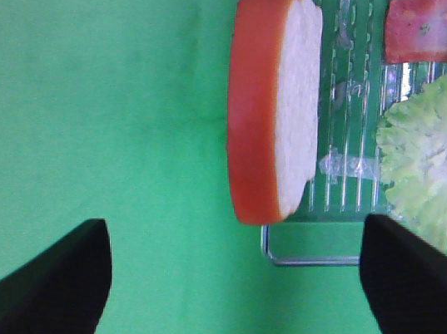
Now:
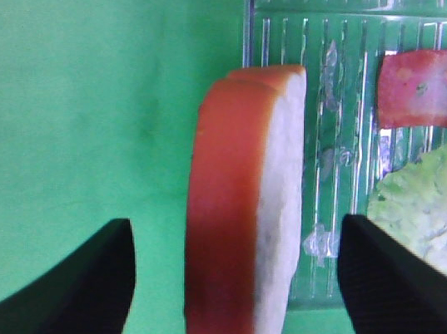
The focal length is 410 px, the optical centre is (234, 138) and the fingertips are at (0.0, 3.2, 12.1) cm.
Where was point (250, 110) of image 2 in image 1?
[273, 8]
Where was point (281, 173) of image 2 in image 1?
[298, 65]
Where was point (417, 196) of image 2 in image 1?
[420, 122]
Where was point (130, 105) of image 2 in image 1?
[174, 45]
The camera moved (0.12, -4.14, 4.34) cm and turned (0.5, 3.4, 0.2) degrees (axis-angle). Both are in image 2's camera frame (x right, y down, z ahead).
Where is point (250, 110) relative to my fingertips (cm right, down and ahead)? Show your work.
Match in image 1: (273, 8)
Lens distortion: small
Without the rotation = (273, 8) rotated by (-0.5, -3.4, -0.2) degrees = (248, 12)
Disparity in y = 12 − 110 = -98 px
Pixels from centre = 12 − 138 = -126 px
Depth = (focal length × move down − pixels from centre × move ahead) / disparity = (410 × (-4.14) − (-126) × 4.34) / (-98) = (-1697.4 − (-546.84)) / (-98) = -1150.56 / (-98) = 11.7 cm
Right of the camera = (x − centre x) × depth / focal length = (250 − 234) × 11.7 / 410 = 0.5 cm
Down from the camera = (y − centre y) × depth / focal length = (110 − 138) × 11.7 / 410 = -0.8 cm
From the fingertips = (right, down, depth) − fingertips = (0.5, -0.8, 11.7) − (0.0, 3.2, 12.1) = (0.5, -4.0, -0.4) cm
Between the fingers? no
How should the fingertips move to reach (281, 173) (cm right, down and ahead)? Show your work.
Match in image 1: (298, 65)
Lens distortion: small
Without the rotation = (298, 65) rotated by (-0.5, -3.4, -0.2) degrees = (273, 69)
Disparity in y = 69 − 173 = -104 px
Pixels from centre = 69 − 138 = -69 px
Depth = (focal length × move down − pixels from centre × move ahead) / disparity = (410 × (-4.14) − (-69) × 4.34) / (-104) = (-1697.4 − (-299.46)) / (-104) = -1397.94 / (-104) = 13.4 cm
Right of the camera = (x − centre x) × depth / focal length = (281 − 234) × 13.4 / 410 = 1.5 cm
Down from the camera = (y − centre y) × depth / focal length = (173 − 138) × 13.4 / 410 = 1.1 cm
From the fingertips = (right, down, depth) − fingertips = (1.5, 1.1, 13.4) − (0.0, 3.2, 12.1) = (1.5, -2.1, 1.3) cm
Between the fingers? no
